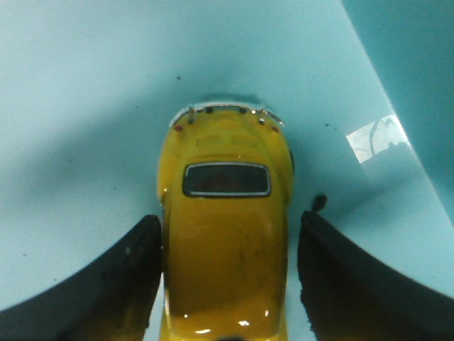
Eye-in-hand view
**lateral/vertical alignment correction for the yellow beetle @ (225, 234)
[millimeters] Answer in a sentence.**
Shift it 0 mm left and 17 mm up.

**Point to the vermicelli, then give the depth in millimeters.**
The camera can't see the vermicelli from here.

